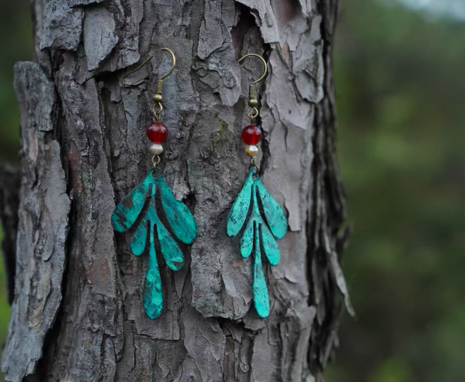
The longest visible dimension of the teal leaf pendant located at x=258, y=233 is 4 cm.
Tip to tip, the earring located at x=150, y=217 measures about 7 cm.
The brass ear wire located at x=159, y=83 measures 1 cm across.
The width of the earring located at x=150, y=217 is 2 cm.
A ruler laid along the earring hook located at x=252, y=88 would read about 2 cm.
